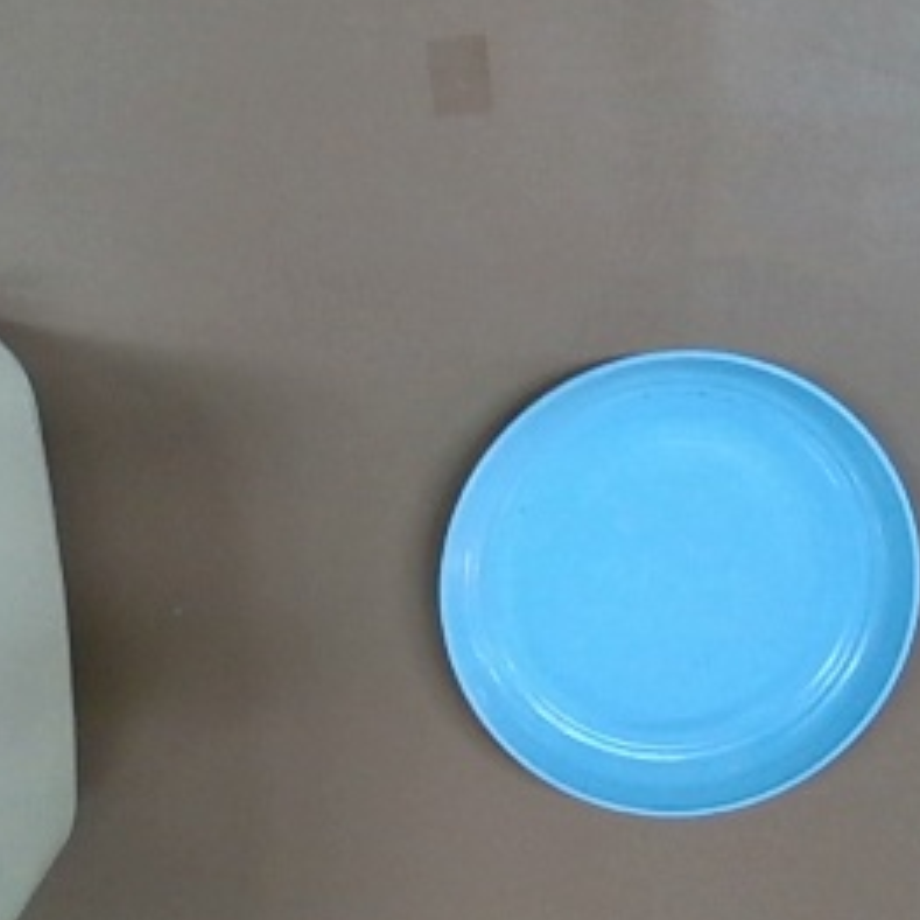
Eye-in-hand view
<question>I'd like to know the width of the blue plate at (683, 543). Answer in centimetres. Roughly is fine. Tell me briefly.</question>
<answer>20 cm, roughly.</answer>
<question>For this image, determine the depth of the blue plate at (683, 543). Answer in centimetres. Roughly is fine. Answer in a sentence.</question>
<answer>Its depth is about 57 cm.</answer>
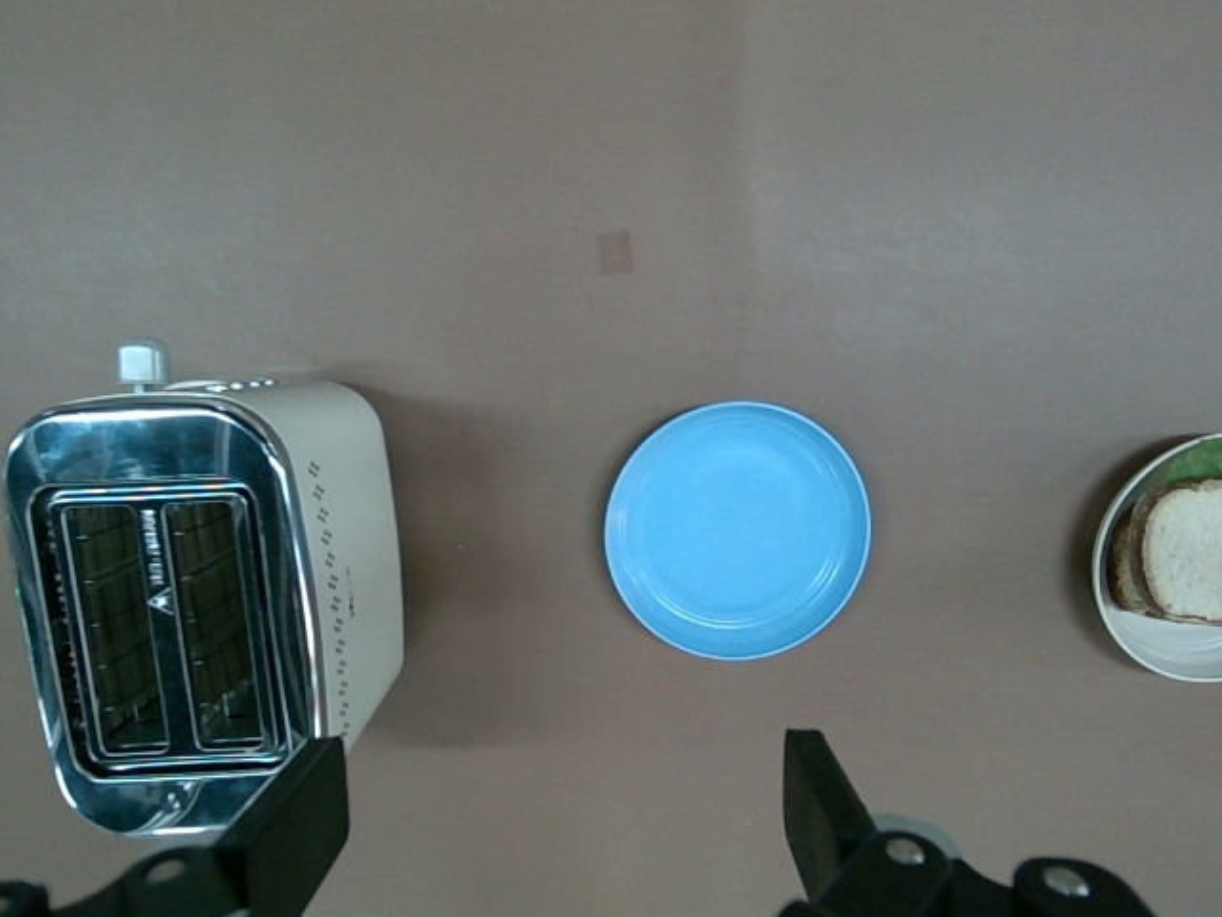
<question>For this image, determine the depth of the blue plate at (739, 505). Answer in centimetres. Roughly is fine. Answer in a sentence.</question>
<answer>Its depth is about 56 cm.</answer>
